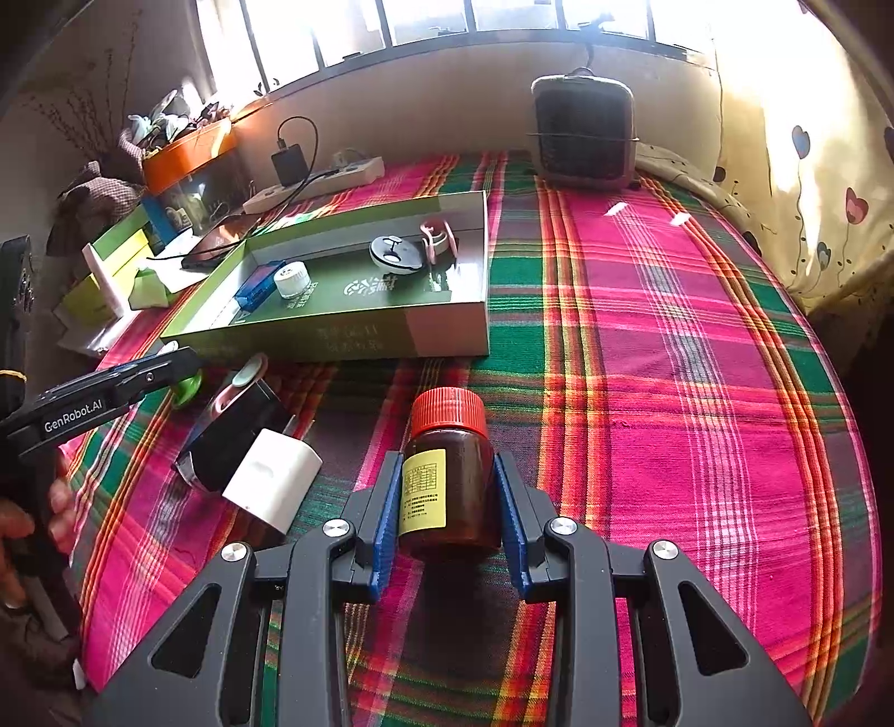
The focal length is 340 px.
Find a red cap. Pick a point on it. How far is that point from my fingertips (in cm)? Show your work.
Where the fingertips would meet: at (447, 469), depth ≈ 12.9 cm
Red cap: at (439, 407), depth ≈ 11.4 cm
Forward = object depth − fingertip depth = 11.4 − 12.9 = -1.5 cm
Right of the fingertips ≈ -0.3 cm
Down from the fingertips ≈ -2.6 cm
Distance = √(forward² + right² + down²) = √((-1.5)² + (-0.3)² + (-2.6)²) = 3.0 cm
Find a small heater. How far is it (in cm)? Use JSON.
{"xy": [585, 140], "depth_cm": 27.5}
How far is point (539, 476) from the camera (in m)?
0.13
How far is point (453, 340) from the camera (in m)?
0.17
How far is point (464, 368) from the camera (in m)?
0.17
